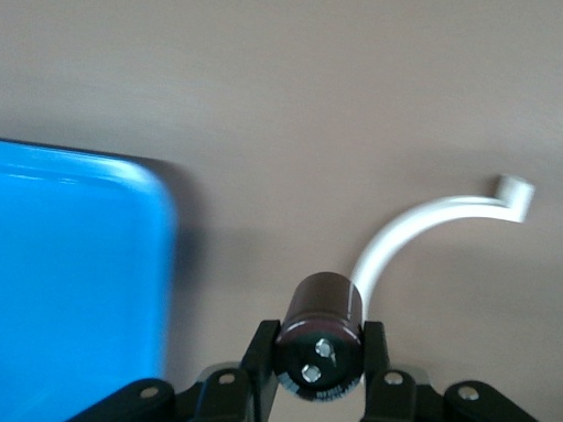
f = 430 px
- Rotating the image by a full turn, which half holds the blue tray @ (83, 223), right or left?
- Left
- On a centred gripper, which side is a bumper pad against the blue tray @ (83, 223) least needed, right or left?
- Right
